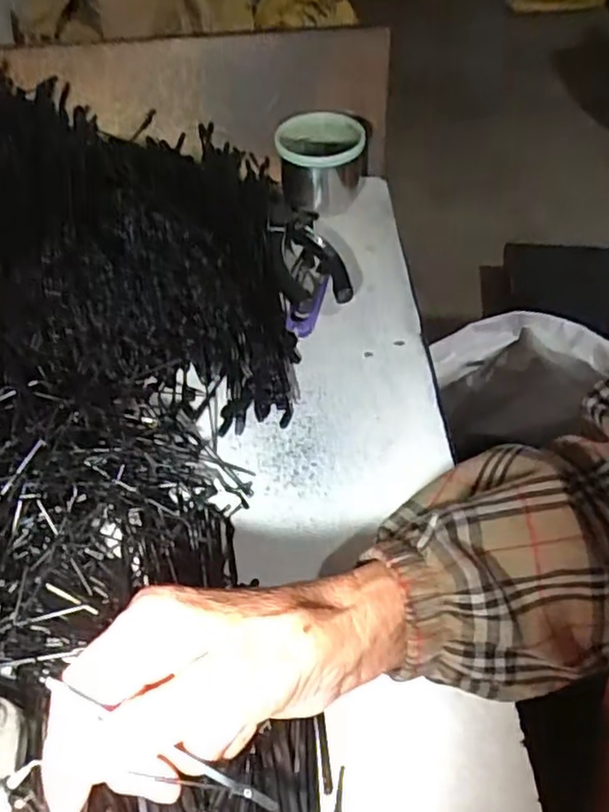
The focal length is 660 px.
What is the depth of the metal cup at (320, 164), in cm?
52.7
